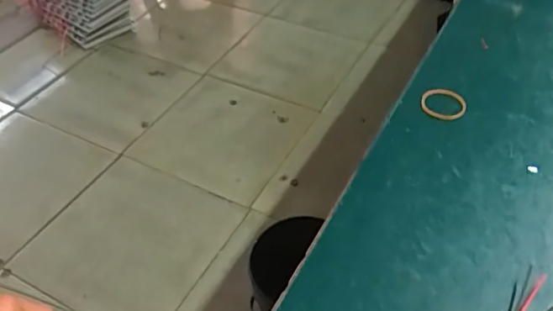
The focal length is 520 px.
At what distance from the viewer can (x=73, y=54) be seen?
153.7 centimetres

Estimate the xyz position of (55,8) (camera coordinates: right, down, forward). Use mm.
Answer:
(-645, -429, 1506)

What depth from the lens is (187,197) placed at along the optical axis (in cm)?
120.3

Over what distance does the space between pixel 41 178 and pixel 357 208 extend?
4.517 feet

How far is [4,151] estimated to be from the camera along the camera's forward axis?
4.966ft

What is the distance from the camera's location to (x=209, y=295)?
1026mm

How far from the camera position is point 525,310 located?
27.2 cm

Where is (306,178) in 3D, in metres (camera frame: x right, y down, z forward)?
(0.070, 0.054, 1.212)

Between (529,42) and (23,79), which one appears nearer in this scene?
(529,42)

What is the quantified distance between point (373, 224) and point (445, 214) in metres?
0.045

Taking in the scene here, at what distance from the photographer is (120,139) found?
1328mm

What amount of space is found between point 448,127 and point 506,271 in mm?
118

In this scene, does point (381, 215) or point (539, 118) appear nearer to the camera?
point (381, 215)

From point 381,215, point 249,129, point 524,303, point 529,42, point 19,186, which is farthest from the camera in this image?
point 19,186

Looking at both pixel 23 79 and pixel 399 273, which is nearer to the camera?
pixel 399 273

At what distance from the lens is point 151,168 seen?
1.242 m

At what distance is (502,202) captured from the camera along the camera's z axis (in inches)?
12.91

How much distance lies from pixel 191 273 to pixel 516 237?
0.850 m

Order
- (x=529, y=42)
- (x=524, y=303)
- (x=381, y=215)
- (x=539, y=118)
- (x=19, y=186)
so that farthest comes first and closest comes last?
(x=19, y=186) > (x=529, y=42) > (x=539, y=118) > (x=381, y=215) > (x=524, y=303)

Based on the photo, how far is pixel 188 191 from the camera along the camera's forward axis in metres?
1.207

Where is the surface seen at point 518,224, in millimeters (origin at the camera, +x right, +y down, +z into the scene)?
(149, 43, 317)

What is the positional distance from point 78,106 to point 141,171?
14.73 inches

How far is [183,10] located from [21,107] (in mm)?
692
